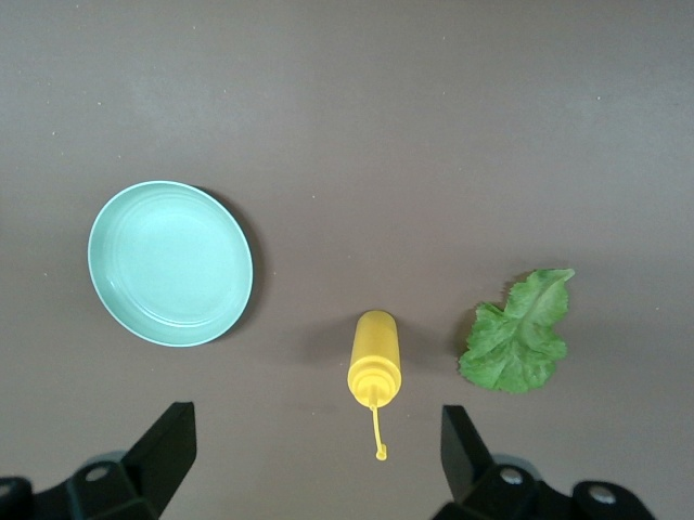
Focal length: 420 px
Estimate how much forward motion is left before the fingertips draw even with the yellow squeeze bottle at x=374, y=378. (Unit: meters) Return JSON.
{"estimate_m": 0.150}
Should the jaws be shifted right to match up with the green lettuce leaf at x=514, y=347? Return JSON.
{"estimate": true}
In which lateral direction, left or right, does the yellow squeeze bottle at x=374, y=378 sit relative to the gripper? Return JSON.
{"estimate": "right"}
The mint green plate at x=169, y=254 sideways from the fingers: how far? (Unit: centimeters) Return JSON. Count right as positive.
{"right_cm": -20.1}
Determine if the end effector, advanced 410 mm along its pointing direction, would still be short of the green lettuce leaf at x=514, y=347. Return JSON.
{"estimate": false}
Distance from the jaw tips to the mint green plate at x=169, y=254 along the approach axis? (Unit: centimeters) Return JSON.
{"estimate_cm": 34.5}
